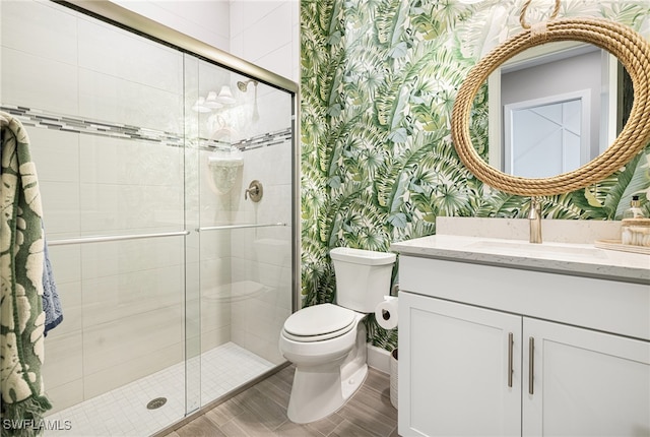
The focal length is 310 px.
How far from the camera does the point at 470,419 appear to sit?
108 cm

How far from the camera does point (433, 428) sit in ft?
3.86

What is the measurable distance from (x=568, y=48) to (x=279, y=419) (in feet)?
7.05

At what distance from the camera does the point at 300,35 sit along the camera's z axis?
77.5 inches

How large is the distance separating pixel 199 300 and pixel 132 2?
1847 mm

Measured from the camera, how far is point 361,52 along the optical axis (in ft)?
6.50

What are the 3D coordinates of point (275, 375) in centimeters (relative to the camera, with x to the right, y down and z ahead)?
(-31, 98, 191)

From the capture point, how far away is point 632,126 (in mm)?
1182

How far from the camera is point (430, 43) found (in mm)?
1681

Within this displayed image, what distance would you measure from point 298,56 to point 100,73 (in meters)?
1.12

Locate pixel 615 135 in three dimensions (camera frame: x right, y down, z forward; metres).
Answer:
(1.17, -0.33, 1.23)

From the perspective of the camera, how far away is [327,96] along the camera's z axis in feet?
7.20

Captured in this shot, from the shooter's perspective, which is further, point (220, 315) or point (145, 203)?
point (220, 315)

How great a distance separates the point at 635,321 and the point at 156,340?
1.97 meters

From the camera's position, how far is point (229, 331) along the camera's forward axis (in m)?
1.87

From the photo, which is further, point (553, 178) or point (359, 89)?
point (359, 89)

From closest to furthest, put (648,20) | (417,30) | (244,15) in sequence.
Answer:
(648,20), (417,30), (244,15)

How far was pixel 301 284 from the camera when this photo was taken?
2055mm

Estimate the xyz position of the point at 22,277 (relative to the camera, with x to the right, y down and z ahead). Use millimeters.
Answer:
(-716, 141, 725)

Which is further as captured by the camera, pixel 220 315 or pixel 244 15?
pixel 244 15

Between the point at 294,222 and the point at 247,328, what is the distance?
0.74m

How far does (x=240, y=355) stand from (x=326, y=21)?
2329 millimetres

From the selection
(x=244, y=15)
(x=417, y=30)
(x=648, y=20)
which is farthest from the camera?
(x=244, y=15)
